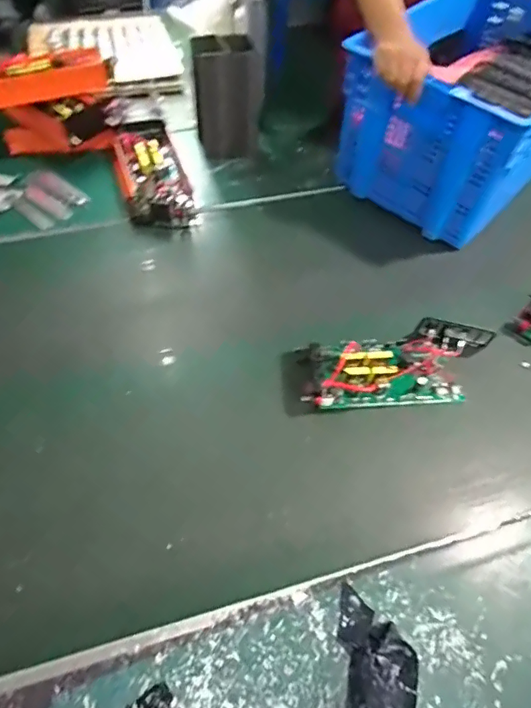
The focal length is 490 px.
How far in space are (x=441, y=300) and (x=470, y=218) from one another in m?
0.386

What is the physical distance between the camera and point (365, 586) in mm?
664

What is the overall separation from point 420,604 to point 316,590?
13.9 cm

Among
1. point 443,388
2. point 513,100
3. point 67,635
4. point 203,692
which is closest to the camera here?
point 203,692

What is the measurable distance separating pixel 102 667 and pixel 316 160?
1130mm

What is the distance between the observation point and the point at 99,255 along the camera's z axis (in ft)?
3.542

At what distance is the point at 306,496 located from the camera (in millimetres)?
850

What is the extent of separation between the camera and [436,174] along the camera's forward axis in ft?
3.206

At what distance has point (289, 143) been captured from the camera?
49.16 inches

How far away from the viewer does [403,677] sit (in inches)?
23.86

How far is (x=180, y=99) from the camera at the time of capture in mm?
1337

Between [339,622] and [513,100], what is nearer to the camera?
[339,622]

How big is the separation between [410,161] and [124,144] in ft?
2.115

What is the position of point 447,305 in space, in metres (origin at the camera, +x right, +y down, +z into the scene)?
(0.496, -0.132, 1.339)

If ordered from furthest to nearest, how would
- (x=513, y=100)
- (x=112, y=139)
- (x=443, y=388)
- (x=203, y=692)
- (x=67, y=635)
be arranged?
(x=112, y=139), (x=513, y=100), (x=443, y=388), (x=67, y=635), (x=203, y=692)

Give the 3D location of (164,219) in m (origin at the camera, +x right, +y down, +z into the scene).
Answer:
(-0.212, -0.283, 1.035)

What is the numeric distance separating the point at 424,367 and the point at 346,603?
41.1 centimetres

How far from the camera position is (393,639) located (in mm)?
604

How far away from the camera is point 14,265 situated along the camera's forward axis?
1.057 metres

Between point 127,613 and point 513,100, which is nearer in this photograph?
point 127,613

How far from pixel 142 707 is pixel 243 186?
999 millimetres

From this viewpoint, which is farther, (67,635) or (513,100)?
(513,100)

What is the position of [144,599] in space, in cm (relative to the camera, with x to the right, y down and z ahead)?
(-17.9, 36.3, 72.7)
